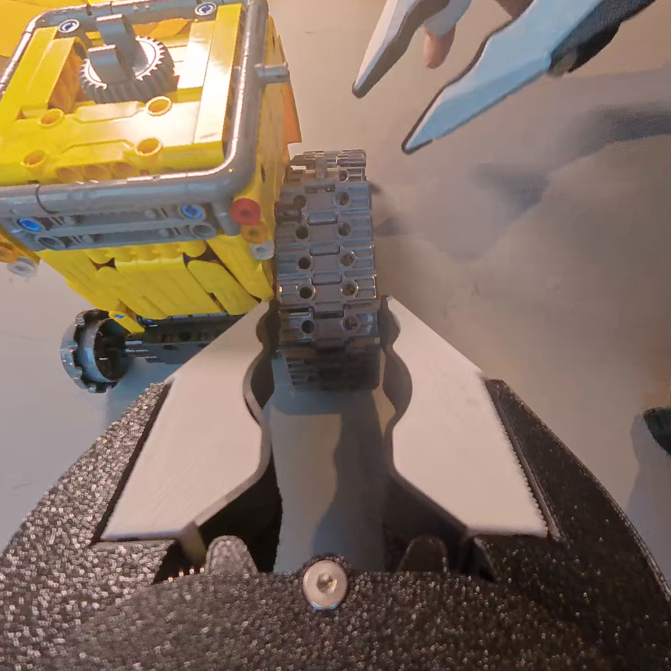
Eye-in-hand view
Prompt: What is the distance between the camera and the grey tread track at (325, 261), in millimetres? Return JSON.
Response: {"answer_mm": 144}

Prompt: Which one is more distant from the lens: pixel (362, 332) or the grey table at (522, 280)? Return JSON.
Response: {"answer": "grey table at (522, 280)"}

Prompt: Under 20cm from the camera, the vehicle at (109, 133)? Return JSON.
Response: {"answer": true}

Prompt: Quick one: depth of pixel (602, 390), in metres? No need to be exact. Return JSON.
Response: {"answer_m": 0.18}

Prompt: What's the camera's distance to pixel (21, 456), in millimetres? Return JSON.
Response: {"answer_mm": 184}

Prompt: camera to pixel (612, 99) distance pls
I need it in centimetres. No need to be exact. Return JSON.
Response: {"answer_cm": 27}

